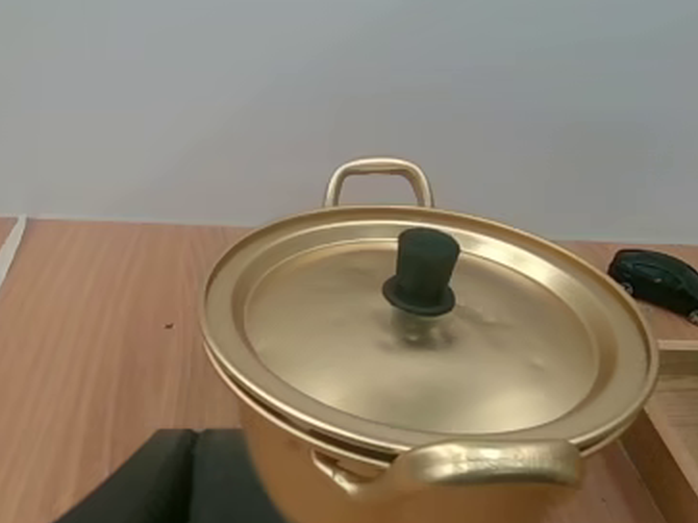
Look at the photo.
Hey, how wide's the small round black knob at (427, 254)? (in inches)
0.8
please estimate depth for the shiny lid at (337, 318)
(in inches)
11.0
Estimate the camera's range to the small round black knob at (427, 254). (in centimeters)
27.1
